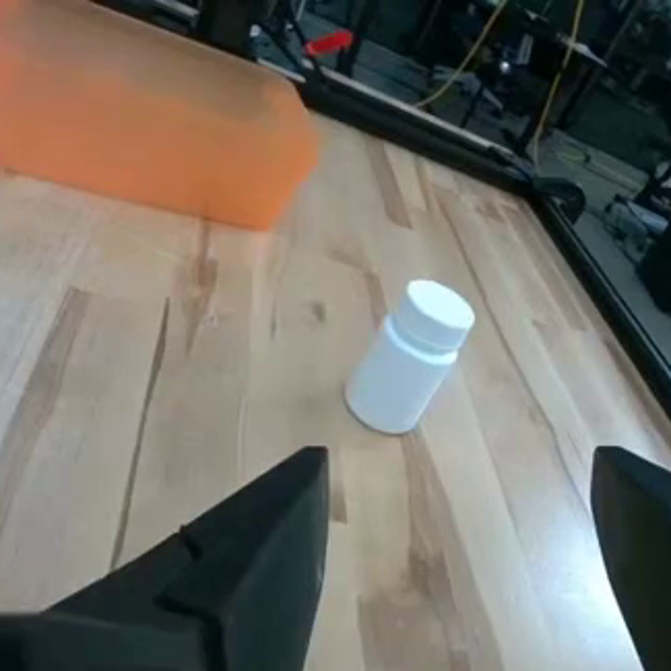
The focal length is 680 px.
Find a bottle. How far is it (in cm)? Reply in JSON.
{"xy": [401, 372], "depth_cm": 31.7}
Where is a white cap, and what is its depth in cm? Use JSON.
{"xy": [432, 316], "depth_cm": 30.2}
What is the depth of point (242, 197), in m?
0.413
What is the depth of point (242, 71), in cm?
47.3
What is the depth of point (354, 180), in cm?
58.0
